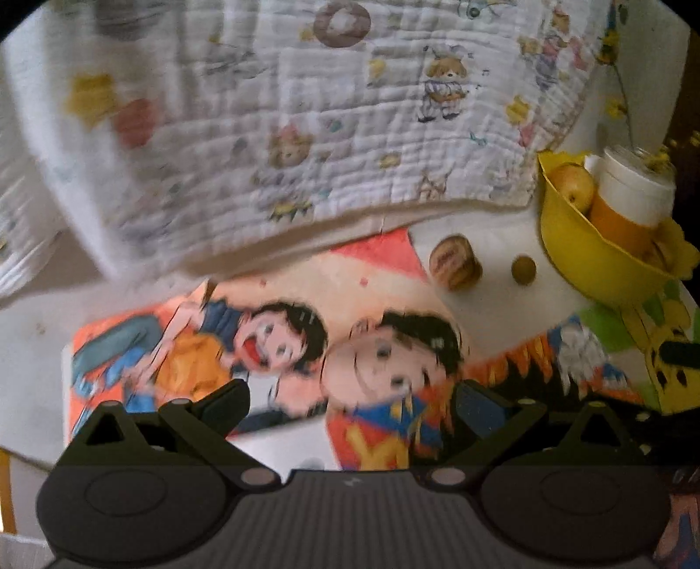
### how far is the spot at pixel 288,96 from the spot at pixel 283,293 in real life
Approximately 17.6 cm.

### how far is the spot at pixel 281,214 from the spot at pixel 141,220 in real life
Approximately 9.9 cm.

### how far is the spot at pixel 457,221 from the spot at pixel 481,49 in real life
Approximately 19.5 cm.

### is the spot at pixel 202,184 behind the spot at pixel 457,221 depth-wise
No.

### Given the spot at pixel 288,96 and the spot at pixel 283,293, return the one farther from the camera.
The spot at pixel 283,293.

